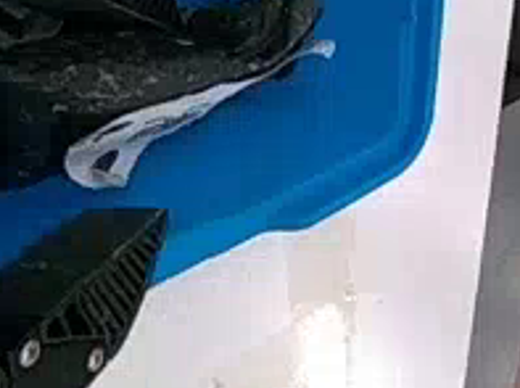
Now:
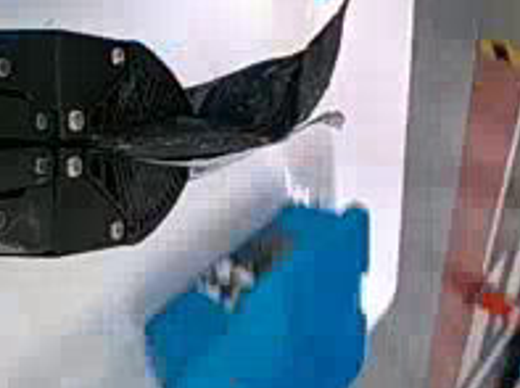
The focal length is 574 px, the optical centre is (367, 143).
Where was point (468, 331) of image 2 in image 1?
out of view
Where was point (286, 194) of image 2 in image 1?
out of view
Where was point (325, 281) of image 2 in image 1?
out of view
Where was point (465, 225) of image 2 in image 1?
out of view
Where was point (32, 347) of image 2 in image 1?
out of view
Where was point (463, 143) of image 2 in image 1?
out of view
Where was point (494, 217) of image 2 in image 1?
out of view
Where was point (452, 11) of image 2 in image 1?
out of view
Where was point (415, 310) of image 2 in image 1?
out of view
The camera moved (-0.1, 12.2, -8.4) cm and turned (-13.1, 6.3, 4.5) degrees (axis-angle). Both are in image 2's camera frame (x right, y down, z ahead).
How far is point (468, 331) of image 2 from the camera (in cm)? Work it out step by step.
In image 1: out of view, so can't triangulate
Depth by eye ≈ 580.4 cm
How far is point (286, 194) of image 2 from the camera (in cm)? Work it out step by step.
In image 1: out of view, so can't triangulate
Depth by eye ≈ 55.7 cm
